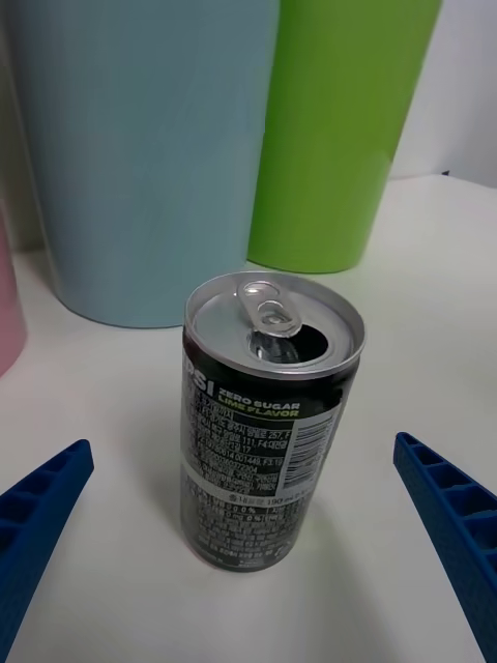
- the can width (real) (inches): 1.9
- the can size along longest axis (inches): 4.4
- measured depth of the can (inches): 4.2
